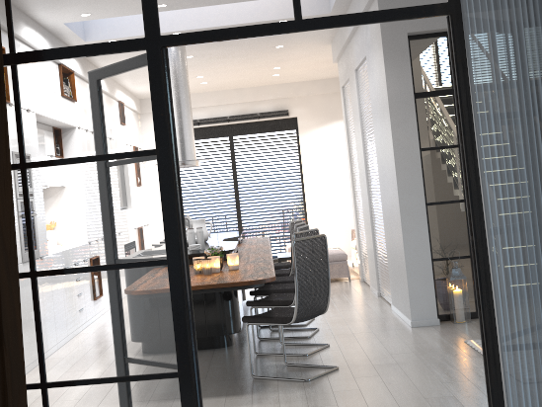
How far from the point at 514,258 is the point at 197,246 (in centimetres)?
459

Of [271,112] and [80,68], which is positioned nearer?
[80,68]

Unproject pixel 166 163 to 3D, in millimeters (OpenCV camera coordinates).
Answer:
(-485, -186, 4033)

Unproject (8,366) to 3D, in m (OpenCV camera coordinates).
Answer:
(-1.11, 0.69, 3.63)

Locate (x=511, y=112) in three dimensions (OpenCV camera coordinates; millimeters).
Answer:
(1003, -385, 3782)

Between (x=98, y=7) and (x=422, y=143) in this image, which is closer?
(x=98, y=7)

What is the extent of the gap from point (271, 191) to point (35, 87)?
504 inches

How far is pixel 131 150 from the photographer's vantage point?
13.3 ft

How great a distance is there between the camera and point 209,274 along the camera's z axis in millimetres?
6626

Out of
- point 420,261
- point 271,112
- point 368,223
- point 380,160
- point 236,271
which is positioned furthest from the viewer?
point 271,112

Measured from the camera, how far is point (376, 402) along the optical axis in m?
5.60

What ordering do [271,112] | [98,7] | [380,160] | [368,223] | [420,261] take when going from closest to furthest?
[98,7] < [420,261] < [380,160] < [368,223] < [271,112]

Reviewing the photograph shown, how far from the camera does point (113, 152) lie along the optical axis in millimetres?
4039

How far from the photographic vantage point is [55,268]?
4.05 metres

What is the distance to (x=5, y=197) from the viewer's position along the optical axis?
365cm

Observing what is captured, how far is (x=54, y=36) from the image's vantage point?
13.2 ft

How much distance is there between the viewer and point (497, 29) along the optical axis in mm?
3807

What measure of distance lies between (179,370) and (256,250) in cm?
482

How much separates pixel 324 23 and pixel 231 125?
12724 millimetres

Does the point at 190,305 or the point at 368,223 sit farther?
the point at 368,223

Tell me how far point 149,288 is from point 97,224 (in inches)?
15.2

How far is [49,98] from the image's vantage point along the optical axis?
4.03m

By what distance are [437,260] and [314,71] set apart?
7.45 m
